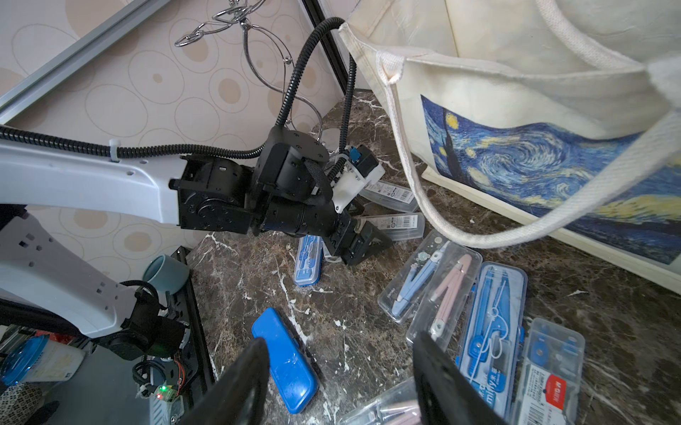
### Say how far the tool tip is from the case at pixel <547, 396>. (Unit: centimetres) Reply in plain English.
Distance is 25.2 cm.

### Tool tip moves 20 cm along its heading. Still short of the canvas bag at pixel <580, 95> afterwards?
Nope.

### Align with the canvas bag: left or right? Reply in plain English.
From what I can see, right.

### how far is the canvas bag off the gripper line vertically in the hand cam
(Unit: centimetres) Reply in plain English.
Jog 8.3 cm up.

